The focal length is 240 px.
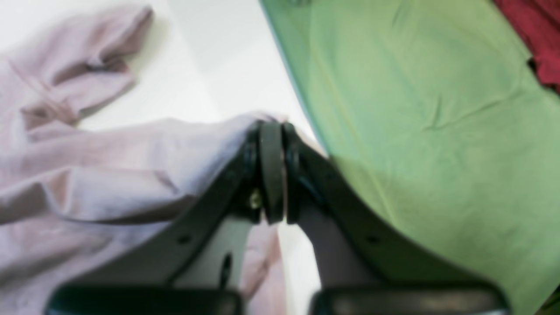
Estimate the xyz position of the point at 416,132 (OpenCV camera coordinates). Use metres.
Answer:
(0.157, -0.029, 0.276)

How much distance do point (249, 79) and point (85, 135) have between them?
0.565 ft

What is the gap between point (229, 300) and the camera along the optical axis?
0.038 meters

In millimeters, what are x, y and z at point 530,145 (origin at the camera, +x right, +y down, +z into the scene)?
(302, -16, 285)

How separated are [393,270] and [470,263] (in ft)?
0.821

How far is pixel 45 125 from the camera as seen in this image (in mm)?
222

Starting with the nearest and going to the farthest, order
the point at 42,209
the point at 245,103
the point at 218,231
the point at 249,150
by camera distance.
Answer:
the point at 218,231
the point at 249,150
the point at 42,209
the point at 245,103

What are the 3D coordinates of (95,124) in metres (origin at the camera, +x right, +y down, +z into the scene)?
(-0.192, -0.035, 0.246)

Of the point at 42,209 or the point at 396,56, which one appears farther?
the point at 396,56

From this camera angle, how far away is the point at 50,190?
0.193 m

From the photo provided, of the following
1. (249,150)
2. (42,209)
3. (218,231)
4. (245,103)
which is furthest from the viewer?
(245,103)

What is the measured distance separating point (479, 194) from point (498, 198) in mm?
21

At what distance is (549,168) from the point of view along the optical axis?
0.275 m

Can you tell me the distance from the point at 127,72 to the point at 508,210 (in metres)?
0.442

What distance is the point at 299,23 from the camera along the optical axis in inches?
12.71

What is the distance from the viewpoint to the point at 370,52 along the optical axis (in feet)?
1.034

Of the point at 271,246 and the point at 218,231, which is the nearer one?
the point at 218,231

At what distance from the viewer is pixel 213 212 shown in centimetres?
6.8

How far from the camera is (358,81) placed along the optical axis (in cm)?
29.5

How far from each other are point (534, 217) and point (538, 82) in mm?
200

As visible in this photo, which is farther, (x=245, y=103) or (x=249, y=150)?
(x=245, y=103)

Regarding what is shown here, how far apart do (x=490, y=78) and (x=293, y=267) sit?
1.162ft

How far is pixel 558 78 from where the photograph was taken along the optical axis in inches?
12.75
